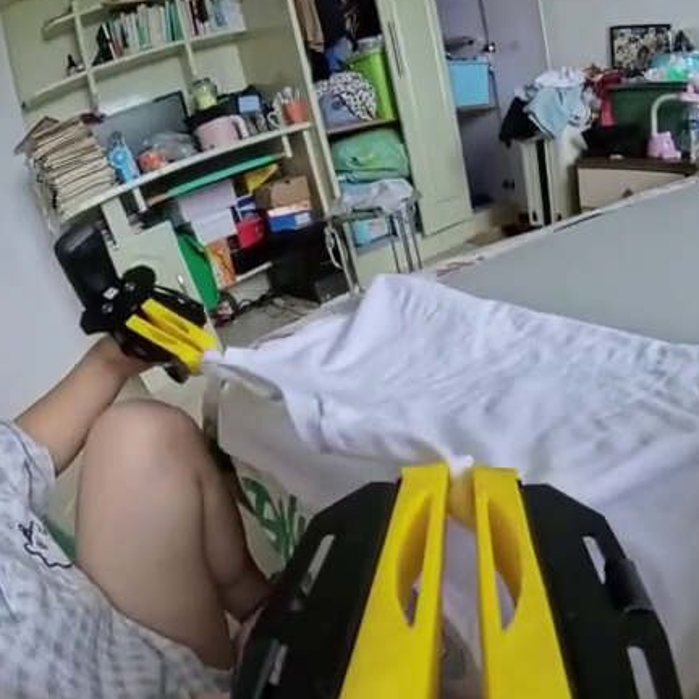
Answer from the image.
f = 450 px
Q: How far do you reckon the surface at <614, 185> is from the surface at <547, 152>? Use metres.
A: 0.46 m
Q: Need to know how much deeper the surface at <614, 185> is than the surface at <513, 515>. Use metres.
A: 1.85 m
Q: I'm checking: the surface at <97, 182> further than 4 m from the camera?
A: no
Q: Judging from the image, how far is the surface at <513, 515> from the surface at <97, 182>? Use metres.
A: 2.48 m
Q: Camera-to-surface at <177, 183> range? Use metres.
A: 2.34 m
